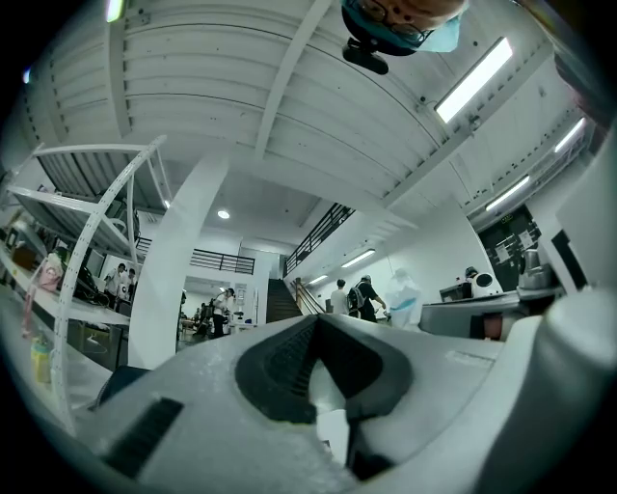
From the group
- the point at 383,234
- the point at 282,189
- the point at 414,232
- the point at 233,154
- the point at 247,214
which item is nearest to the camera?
the point at 233,154

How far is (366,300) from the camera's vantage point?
7.990ft

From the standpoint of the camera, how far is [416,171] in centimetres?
171.2

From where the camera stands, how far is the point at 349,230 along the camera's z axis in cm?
304.2

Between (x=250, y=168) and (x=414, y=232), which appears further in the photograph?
(x=414, y=232)

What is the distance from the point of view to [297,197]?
532.6 centimetres

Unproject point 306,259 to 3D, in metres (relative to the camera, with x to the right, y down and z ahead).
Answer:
(-0.171, 0.425, 4.525)

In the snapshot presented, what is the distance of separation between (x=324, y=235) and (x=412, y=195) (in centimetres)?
246.0

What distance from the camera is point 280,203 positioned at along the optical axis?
5.54 m

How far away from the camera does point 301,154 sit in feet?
5.22

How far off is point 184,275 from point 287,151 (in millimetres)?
1629

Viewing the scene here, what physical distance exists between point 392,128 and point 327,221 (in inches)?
117.19

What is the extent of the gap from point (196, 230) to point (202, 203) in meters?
0.23

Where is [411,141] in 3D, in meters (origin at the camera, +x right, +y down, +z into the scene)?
(1.226, -1.285, 1.360)

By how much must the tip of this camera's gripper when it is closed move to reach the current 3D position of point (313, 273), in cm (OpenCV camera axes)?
(7.0, 93.5, 495.3)

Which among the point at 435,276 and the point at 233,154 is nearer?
the point at 233,154

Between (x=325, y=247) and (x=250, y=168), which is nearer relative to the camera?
(x=250, y=168)

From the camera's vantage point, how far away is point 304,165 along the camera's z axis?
173.0 cm

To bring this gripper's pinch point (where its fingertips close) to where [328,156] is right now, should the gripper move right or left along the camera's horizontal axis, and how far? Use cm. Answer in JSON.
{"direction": "right", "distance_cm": 19.7}

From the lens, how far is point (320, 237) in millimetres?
4186

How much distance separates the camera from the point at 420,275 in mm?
2573

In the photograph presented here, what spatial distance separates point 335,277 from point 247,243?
3935 millimetres

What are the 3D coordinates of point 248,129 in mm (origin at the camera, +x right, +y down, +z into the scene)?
(-686, -1255, 1261)

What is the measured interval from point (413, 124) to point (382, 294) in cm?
339.5

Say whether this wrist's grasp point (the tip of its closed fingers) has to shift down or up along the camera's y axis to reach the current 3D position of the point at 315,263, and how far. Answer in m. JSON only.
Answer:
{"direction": "down", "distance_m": 0.499}

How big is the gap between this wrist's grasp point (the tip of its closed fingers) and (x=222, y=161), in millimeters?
1672

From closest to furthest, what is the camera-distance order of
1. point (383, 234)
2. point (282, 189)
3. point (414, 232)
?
point (414, 232) < point (383, 234) < point (282, 189)
